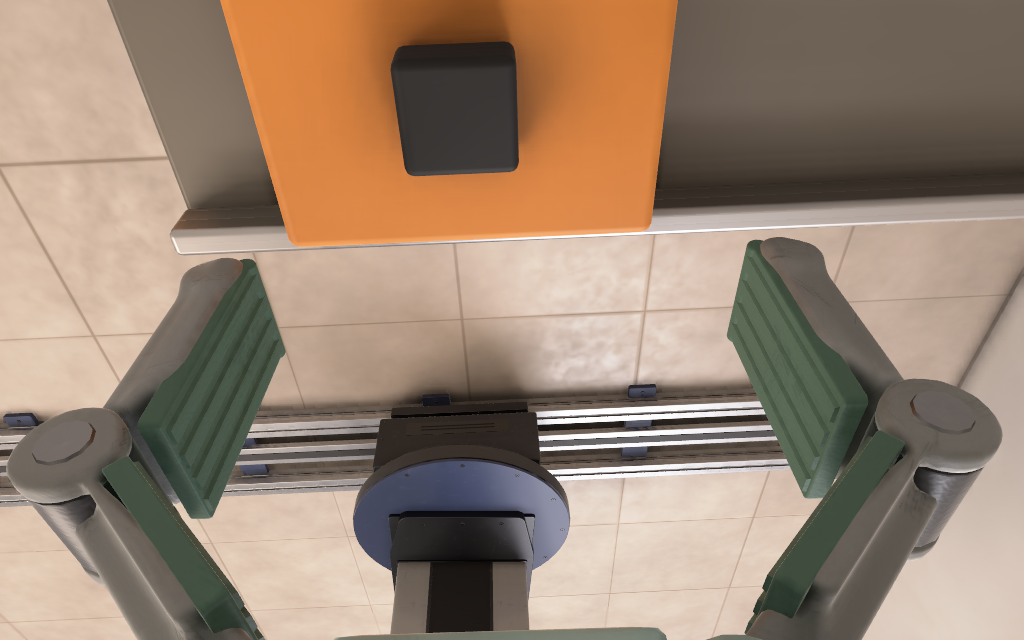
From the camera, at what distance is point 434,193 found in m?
0.15

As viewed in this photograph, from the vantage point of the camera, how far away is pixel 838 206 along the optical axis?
0.17 metres

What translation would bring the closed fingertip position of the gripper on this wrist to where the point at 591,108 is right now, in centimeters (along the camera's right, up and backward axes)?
(1.9, 4.0, -0.4)

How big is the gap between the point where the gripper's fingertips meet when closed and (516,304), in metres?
1.12

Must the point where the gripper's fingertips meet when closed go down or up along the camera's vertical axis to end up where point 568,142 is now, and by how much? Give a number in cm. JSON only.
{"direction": "up", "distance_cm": 3.4}

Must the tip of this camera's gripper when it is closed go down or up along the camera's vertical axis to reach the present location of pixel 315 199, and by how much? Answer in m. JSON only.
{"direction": "up", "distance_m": 0.023}

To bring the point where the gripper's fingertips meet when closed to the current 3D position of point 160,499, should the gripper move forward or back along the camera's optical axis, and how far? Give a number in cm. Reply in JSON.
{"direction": "back", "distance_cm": 5.1}

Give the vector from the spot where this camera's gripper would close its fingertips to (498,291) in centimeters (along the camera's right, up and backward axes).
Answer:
(-2.4, 4.9, -110.3)

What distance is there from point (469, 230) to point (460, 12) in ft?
0.16

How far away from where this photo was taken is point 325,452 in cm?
147.1

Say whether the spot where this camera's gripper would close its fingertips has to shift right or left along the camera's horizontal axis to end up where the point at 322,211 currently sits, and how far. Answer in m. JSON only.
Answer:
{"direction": "left", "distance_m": 0.043}

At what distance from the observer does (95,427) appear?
3.68 inches

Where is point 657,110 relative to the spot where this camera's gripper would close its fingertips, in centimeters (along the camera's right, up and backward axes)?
(3.3, 4.0, -0.5)

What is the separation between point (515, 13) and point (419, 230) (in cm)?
5.4

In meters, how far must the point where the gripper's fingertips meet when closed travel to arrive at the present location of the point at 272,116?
0.06

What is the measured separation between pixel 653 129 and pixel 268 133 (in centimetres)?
8.4

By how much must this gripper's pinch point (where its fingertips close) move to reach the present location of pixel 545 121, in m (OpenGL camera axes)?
(0.009, 0.038, -0.006)

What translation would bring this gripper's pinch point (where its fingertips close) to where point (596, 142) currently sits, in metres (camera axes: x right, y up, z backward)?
(0.021, 0.034, -0.009)

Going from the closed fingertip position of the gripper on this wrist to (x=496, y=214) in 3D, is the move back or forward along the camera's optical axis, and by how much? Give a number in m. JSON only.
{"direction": "forward", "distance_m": 0.020}

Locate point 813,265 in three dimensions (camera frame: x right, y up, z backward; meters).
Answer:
(0.055, 0.010, -0.119)
